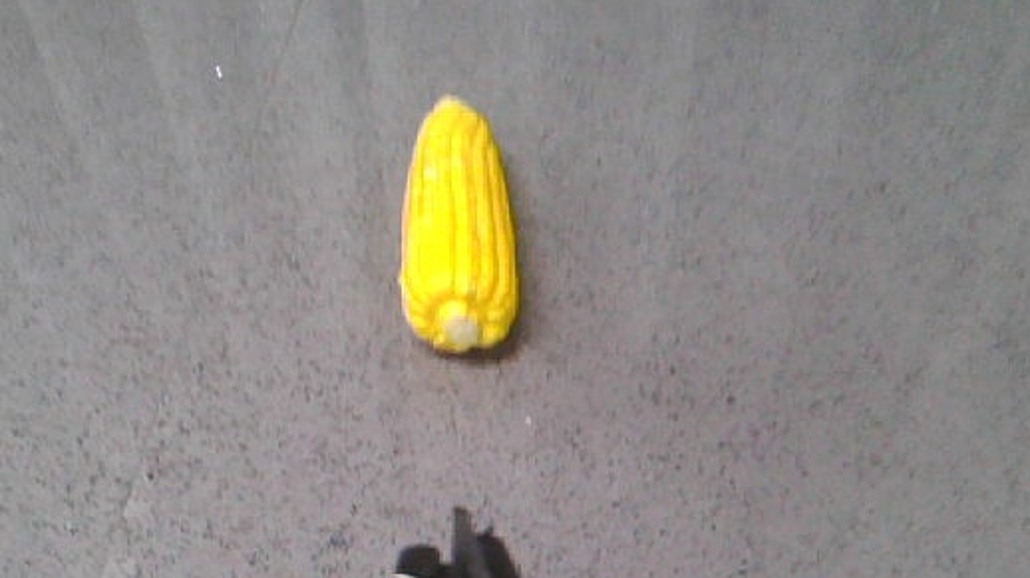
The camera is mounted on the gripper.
What gripper opening do I need for the corn, in m?
0.048 metres

Estimate how far from the lens the corn is. (Unit: m)
0.396 metres

